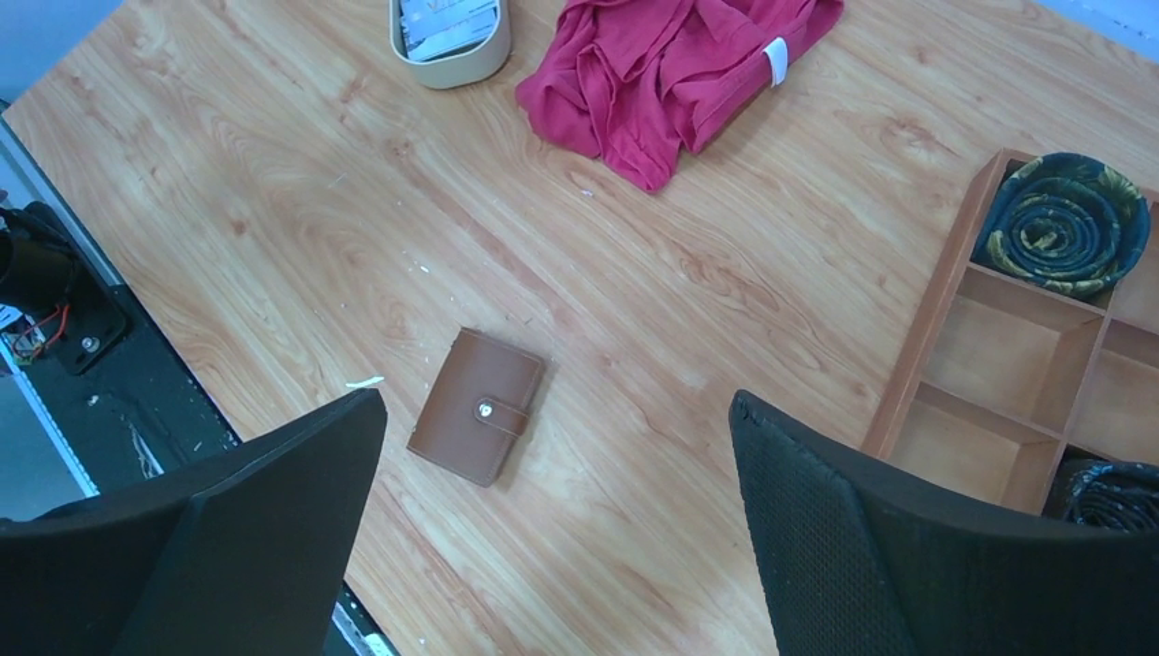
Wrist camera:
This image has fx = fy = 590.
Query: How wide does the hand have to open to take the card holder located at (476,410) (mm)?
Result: 81 millimetres
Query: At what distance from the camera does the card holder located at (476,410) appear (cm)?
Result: Maybe 43.9 centimetres.
